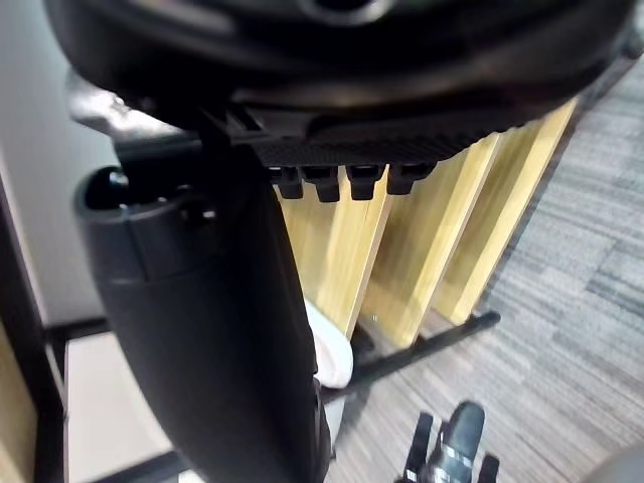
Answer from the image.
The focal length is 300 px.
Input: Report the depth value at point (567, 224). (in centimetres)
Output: ~56.7 cm
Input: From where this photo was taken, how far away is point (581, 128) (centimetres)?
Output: ~53.9 cm
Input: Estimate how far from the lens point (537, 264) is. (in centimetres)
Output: ~61.1 cm
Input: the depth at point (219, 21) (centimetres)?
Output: ~3.8 cm
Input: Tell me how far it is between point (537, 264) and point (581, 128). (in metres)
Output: ~0.261 m
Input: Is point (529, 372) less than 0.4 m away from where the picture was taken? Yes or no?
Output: no
